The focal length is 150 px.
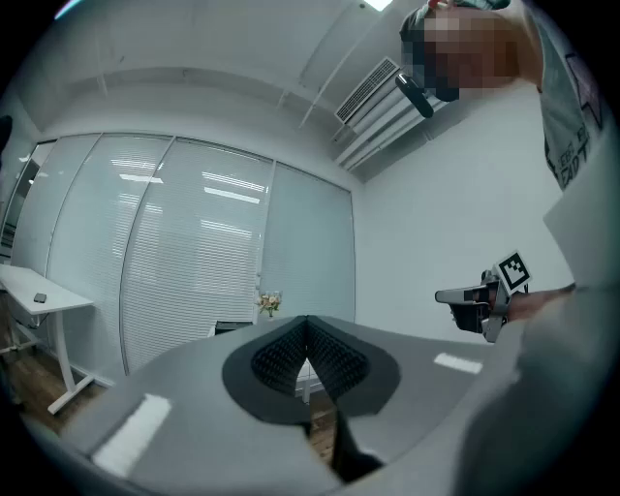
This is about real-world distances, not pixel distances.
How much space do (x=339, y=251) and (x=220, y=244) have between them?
117.6cm

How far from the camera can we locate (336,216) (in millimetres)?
1696

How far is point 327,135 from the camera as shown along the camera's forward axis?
2.020m

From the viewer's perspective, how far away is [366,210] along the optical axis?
6.490ft

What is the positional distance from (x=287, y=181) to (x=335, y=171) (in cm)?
79.9

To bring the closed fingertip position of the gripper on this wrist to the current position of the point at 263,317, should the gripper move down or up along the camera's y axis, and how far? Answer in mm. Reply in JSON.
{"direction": "down", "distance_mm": 519}

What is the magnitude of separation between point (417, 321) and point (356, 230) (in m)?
1.215

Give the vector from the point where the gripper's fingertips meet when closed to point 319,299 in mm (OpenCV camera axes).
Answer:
(97, 462, 1249)

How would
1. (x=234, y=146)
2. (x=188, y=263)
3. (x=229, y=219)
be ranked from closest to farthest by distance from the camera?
(x=188, y=263), (x=229, y=219), (x=234, y=146)

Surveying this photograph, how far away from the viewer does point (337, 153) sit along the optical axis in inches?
79.22

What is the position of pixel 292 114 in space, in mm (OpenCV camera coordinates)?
(-242, -1972, 1742)

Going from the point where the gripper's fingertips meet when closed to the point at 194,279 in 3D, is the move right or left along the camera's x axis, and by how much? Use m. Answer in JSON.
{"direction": "left", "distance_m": 0.846}

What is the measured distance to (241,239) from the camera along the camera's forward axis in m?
1.140

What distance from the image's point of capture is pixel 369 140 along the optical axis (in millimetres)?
1620

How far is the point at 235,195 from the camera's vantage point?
3.875 ft

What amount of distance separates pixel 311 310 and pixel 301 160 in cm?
167.9

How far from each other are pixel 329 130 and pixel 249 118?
1363 mm

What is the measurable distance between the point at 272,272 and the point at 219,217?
25.19 inches

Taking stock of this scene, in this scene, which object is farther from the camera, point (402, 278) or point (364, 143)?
point (364, 143)

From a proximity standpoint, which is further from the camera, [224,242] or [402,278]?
[402,278]

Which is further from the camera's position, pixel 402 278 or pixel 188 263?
pixel 402 278

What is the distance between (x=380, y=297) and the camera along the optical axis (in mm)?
1469

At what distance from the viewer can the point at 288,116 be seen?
1.692 m

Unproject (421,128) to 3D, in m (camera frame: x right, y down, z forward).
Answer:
(1.642, -1.713, 1.444)

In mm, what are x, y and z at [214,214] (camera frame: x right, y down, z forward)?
(-765, -261, 1062)

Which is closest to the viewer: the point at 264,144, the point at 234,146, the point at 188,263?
the point at 188,263

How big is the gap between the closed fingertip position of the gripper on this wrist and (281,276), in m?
1.169
